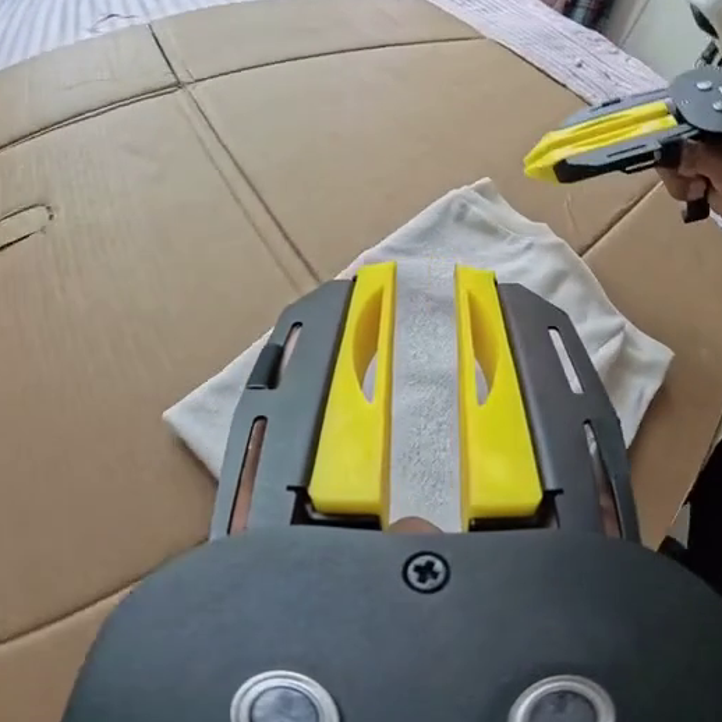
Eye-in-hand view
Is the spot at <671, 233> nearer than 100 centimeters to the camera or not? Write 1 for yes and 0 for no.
1

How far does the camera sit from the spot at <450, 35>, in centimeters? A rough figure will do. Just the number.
85

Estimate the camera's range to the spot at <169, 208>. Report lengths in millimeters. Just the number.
475

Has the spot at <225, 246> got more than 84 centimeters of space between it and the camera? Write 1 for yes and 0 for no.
0

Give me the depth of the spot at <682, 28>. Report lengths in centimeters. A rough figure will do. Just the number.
135

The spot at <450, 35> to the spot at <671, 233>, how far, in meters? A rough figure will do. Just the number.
0.83

